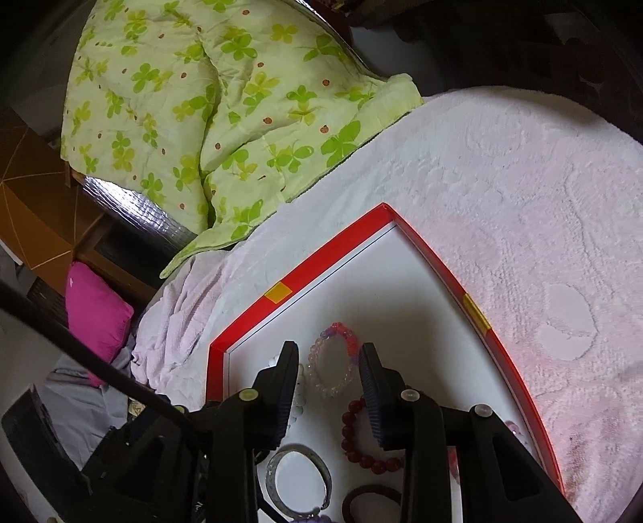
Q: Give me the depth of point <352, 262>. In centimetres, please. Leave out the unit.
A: 22.6
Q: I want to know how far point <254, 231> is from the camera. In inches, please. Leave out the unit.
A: 18.6
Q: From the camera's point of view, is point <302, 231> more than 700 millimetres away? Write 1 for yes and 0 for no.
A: 0
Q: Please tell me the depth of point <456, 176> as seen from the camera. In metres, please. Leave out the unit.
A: 0.204
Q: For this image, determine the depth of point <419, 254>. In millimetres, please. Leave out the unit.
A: 185
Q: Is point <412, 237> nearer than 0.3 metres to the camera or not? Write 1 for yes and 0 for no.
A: 1
